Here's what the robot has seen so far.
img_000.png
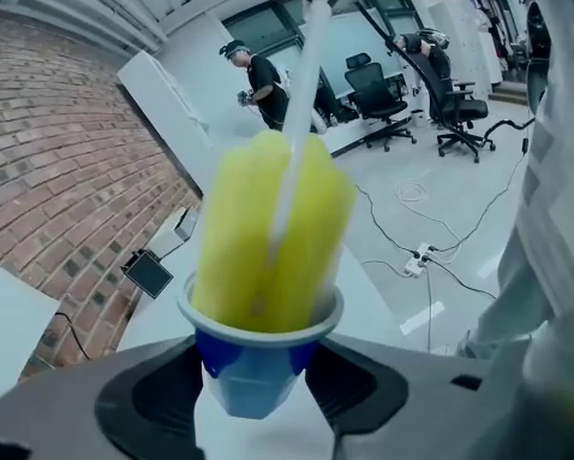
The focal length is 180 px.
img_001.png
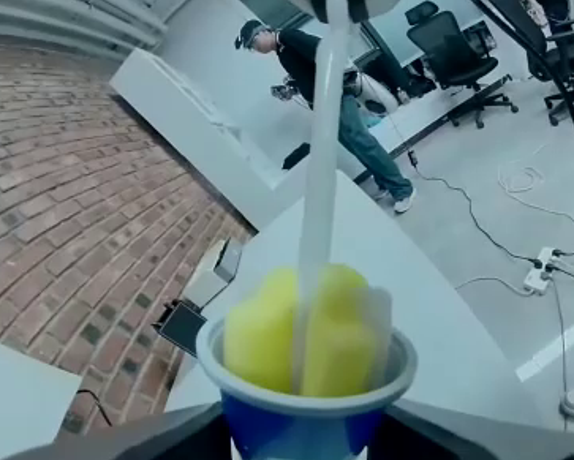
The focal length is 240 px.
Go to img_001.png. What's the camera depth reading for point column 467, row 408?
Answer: Maybe 11.7 cm.
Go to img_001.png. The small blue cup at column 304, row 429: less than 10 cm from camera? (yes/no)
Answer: yes
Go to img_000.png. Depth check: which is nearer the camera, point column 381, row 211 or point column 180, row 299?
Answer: The nearer one is point column 180, row 299.
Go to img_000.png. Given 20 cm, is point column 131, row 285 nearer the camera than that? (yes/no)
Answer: no
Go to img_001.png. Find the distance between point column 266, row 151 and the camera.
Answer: 238.2 cm, roughly.
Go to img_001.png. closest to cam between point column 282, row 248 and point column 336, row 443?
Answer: Point column 336, row 443, it seems.
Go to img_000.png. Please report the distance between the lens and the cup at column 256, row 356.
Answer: The camera is 5.0 cm from the cup at column 256, row 356.
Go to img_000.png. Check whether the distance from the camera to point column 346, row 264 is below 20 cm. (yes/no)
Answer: no
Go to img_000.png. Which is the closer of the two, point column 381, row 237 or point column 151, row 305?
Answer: Closer: point column 151, row 305
